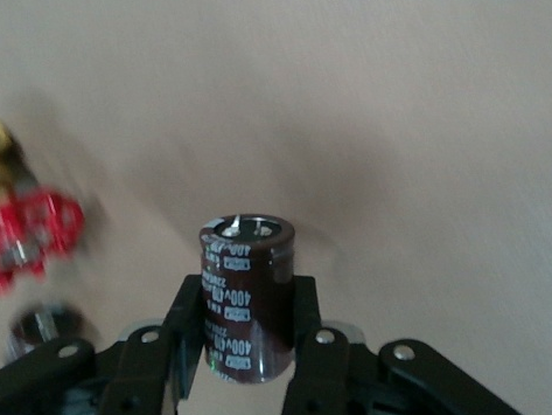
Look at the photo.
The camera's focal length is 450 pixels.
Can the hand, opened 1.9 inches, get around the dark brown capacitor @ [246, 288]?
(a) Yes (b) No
(a) Yes
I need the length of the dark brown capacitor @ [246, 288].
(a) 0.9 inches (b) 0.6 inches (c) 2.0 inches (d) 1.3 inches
(c) 2.0 inches
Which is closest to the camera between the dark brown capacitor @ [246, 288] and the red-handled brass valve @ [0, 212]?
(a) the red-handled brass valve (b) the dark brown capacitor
(b) the dark brown capacitor
